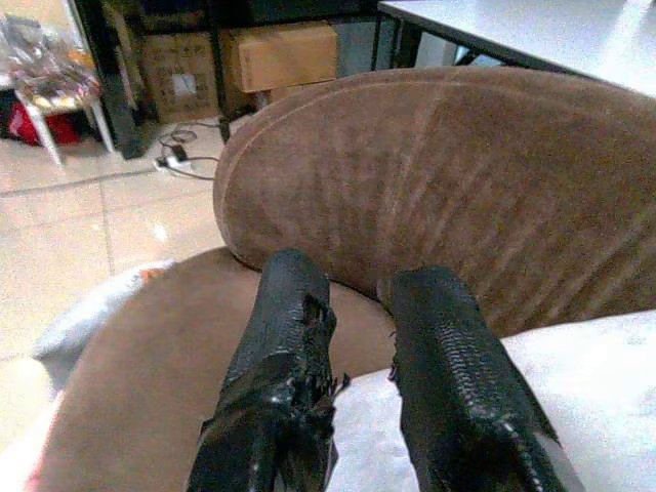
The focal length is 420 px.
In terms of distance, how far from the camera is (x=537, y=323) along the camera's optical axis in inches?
16.13

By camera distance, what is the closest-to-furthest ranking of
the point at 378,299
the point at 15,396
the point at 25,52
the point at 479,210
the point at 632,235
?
1. the point at 632,235
2. the point at 479,210
3. the point at 378,299
4. the point at 15,396
5. the point at 25,52

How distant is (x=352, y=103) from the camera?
0.59 metres

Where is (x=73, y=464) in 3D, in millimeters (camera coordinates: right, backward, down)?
(-292, -473, 253)

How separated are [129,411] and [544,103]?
0.61 metres

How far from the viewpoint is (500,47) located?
2.078 ft

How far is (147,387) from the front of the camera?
1.765 ft

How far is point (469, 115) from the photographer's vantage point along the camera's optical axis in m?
0.52

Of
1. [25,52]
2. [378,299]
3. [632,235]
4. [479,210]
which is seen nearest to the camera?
[632,235]

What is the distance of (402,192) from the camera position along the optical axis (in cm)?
56.8

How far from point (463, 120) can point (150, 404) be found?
531mm

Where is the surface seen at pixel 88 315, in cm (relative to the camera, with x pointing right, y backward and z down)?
(-39.4, -67.7, 11.8)

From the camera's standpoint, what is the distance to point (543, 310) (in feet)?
1.33

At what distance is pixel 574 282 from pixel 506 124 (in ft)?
0.67

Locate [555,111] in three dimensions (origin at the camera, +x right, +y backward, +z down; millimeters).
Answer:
(247, -454, -144)

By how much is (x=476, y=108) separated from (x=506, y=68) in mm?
74

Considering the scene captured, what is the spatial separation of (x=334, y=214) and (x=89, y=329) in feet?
1.42

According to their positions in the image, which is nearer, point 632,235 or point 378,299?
point 632,235

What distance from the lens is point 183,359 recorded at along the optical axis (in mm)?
568

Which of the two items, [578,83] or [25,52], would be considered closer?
[578,83]

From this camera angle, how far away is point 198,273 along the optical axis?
70.6 cm

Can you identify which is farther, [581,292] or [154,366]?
[154,366]

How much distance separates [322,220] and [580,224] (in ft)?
1.14
